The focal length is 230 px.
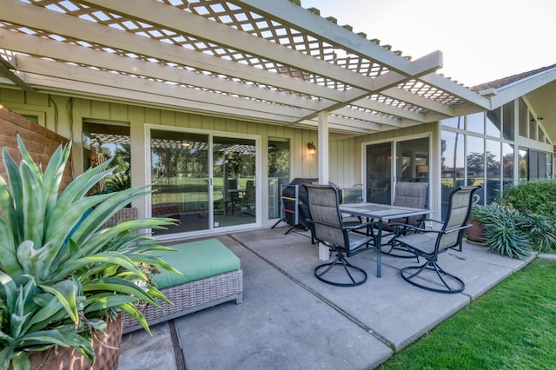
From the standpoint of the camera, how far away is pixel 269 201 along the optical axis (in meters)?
5.74

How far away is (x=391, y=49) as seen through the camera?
2.36 m

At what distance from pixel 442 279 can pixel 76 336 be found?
3.11 m

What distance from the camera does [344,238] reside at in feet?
8.40

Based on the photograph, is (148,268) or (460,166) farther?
(460,166)

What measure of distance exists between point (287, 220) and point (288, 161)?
1633 millimetres

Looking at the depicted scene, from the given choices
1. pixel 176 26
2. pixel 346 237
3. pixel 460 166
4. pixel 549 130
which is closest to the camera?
pixel 176 26

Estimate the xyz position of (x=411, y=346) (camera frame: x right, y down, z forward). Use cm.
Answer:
(98, 118, 171)

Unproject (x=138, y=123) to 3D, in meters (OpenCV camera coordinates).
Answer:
(-2.51, -1.10, 4.18)

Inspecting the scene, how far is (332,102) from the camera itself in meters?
3.51

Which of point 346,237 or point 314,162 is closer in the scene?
point 346,237

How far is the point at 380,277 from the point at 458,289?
75 cm

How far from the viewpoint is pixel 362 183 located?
6871mm

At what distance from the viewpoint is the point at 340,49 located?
215 centimetres

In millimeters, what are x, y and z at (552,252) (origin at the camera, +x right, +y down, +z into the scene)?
(4297, 1055, 3643)

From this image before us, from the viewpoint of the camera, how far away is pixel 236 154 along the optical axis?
523cm

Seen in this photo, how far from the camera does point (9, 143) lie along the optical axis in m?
1.85

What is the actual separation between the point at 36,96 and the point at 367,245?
529 cm

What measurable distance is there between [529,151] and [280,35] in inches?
397

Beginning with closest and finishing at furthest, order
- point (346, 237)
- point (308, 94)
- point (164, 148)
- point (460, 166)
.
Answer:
1. point (346, 237)
2. point (308, 94)
3. point (164, 148)
4. point (460, 166)

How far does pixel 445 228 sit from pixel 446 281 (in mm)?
720

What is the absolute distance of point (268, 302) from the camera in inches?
89.0

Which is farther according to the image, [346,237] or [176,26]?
[346,237]
